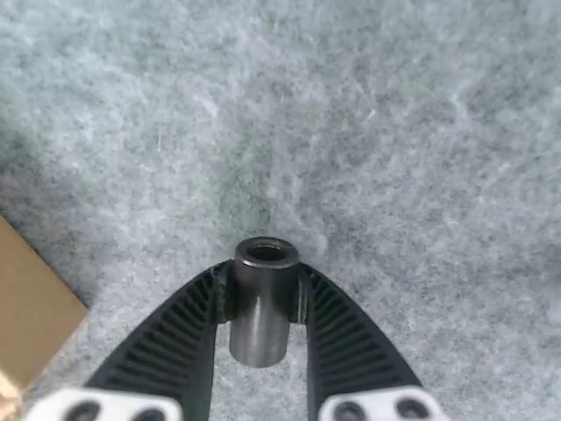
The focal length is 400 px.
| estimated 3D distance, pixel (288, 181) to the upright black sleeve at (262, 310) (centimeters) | 3.9 |
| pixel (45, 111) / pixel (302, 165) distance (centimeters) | 7.9 |
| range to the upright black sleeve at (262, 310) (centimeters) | 11.2 |
